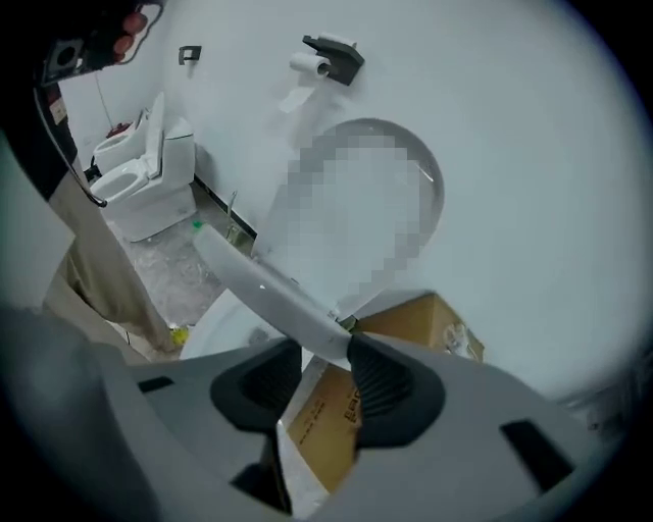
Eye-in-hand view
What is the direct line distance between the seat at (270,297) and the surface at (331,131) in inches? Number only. 12.6
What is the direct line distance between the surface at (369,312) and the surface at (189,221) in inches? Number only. 54.5
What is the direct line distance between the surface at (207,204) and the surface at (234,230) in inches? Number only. 17.4
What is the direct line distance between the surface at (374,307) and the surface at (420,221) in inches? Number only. 24.8
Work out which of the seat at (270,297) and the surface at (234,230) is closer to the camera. seat at (270,297)
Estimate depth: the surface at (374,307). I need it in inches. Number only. 32.1
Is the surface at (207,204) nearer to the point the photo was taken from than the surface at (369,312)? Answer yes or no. no
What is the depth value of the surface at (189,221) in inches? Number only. 34.4
